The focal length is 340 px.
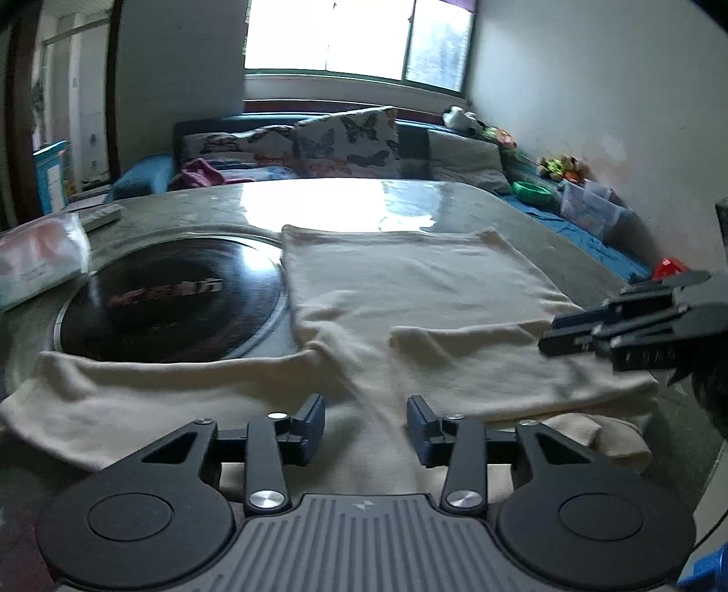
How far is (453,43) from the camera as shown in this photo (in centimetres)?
223.6

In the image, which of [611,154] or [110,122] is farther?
[611,154]

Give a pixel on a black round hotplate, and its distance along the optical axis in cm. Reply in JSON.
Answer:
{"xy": [173, 310], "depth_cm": 24.9}

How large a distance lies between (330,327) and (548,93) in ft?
8.87

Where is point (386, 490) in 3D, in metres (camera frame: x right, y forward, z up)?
(0.010, 0.146, -0.082)

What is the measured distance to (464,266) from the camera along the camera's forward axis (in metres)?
0.36

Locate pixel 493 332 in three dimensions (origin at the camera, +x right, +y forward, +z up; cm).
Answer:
(10.2, 25.3, -1.0)

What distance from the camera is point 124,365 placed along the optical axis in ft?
0.59

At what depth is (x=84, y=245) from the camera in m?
0.27

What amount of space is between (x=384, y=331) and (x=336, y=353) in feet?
0.18

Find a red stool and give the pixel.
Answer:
(671, 267)

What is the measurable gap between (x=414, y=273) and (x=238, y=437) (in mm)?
262

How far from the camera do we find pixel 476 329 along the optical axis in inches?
9.82

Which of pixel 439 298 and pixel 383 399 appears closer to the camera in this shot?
pixel 383 399

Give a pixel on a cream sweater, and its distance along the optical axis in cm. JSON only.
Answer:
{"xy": [410, 292], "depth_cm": 29.8}

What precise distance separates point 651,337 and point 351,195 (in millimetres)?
478

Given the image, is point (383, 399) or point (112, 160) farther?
point (112, 160)

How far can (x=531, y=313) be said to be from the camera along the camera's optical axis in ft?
0.98

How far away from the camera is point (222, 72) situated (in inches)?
53.74

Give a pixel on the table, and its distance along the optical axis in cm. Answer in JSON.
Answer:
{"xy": [546, 237], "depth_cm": 50.7}

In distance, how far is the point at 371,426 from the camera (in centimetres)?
17.6
